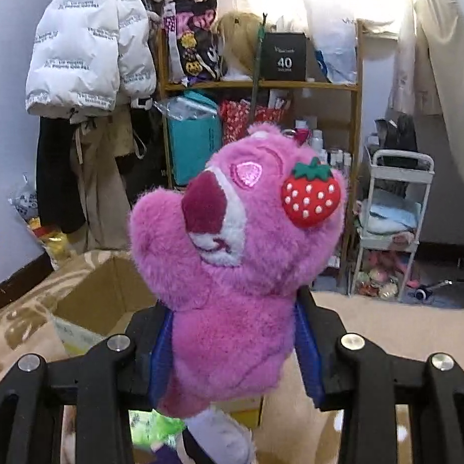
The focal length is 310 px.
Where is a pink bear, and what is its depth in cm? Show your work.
Pixel: (237, 268)
Opposite edges: (147, 284), (333, 251)
Size in pixels = √((333 − 147)² + (284 − 251)²) = 189 px
Real size ≈ 5.8 cm
Distance from the camera = focal length × real size ÷ size in pixels = 310 × 5.8 ÷ 189 = 9.5 cm
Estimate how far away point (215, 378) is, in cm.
8.5
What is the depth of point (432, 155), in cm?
109.6
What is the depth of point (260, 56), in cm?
91.0
